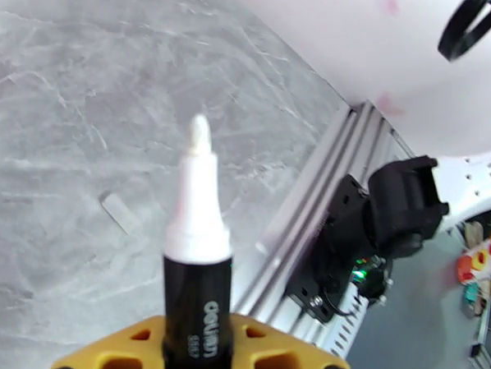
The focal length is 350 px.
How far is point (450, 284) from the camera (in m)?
0.46
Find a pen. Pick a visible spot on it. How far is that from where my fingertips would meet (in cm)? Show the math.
Where the fingertips would meet: pixel (209, 328), depth ≈ 9.0 cm
Pen: pixel (198, 342), depth ≈ 6.3 cm
Ahead = object depth - fingertip depth = 6.3 - 9.0 = -2.7 cm
Right of the fingertips ≈ -0.3 cm
Down from the fingertips ≈ -1.1 cm
Distance = √(ahead² + right² + down²) = √((-2.7)² + (-0.3)² + (-1.1)²) = 2.9 cm
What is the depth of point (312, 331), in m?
0.32
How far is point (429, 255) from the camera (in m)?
0.46
